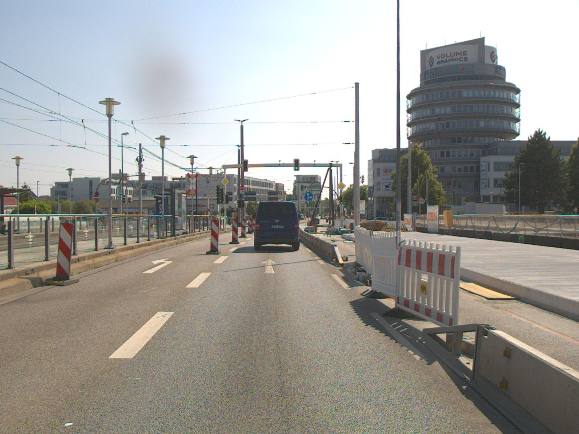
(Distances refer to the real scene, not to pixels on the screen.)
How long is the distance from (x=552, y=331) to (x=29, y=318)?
7.09 meters

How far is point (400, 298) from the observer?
9265 millimetres

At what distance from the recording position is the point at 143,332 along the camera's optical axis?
25.5 ft

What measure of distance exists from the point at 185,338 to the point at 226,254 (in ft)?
49.0

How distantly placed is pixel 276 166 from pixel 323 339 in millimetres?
49325

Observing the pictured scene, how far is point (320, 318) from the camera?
901 centimetres

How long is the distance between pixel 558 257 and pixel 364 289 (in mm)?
7874

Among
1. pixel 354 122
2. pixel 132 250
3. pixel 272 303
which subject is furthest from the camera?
pixel 354 122

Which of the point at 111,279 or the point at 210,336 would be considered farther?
the point at 111,279

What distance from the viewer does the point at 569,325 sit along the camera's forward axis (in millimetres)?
9040

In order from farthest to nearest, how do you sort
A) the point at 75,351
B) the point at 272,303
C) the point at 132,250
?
the point at 132,250 > the point at 272,303 > the point at 75,351

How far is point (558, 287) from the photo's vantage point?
1117 centimetres

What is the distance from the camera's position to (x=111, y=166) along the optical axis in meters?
19.4

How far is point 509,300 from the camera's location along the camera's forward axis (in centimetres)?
1166

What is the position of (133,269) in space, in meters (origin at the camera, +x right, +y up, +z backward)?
(-4.05, -1.30, -15.89)

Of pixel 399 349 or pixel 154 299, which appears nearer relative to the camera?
pixel 399 349

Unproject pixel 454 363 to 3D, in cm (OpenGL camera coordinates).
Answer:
(167, -141, -628)

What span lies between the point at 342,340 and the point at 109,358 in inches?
107

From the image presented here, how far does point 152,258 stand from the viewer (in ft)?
65.1

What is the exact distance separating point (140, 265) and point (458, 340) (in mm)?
12168

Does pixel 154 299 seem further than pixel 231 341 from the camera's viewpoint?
Yes

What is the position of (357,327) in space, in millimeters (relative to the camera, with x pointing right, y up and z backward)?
(902, -1407, -8241)

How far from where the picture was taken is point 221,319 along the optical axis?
8.77m
